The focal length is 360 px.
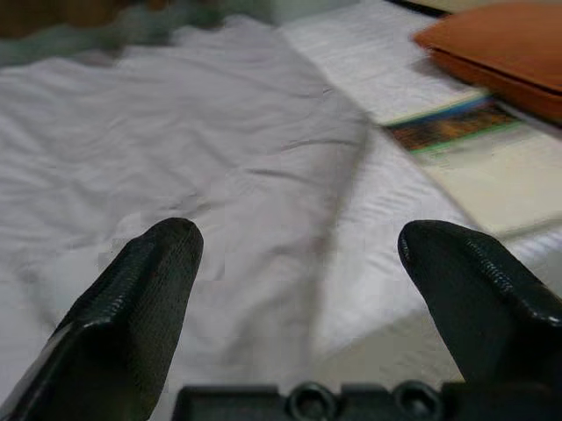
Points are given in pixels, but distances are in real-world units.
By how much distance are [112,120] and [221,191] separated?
0.399 metres

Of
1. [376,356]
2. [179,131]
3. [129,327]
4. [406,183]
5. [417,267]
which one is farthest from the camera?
[179,131]

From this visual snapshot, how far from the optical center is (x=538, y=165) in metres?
0.468

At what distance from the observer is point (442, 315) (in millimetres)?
84

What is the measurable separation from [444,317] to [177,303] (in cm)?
6.3

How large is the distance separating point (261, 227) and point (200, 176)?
0.633 ft

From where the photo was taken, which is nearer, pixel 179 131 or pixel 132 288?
pixel 132 288

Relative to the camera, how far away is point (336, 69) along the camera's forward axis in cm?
77.8

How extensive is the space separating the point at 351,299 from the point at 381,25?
0.809 m

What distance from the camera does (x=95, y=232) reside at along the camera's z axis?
445 millimetres

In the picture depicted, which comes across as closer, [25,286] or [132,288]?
[132,288]

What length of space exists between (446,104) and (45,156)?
26.99 inches

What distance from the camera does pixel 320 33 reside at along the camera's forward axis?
36.72 inches

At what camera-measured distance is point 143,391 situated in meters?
0.068

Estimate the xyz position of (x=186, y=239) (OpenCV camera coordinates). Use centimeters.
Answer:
(-2.5, 0.8, 9.3)

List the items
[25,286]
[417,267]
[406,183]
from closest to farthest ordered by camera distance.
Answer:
[417,267] → [25,286] → [406,183]

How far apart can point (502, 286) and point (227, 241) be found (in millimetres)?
299

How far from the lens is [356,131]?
19.24 inches

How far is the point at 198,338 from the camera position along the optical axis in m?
0.280

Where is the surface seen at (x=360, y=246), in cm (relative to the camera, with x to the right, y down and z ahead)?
(9.1, 4.4, 40.8)

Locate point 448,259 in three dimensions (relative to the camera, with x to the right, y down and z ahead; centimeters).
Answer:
(3.8, 1.2, 8.0)

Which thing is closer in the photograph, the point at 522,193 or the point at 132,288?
the point at 132,288

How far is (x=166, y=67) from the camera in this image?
0.832m
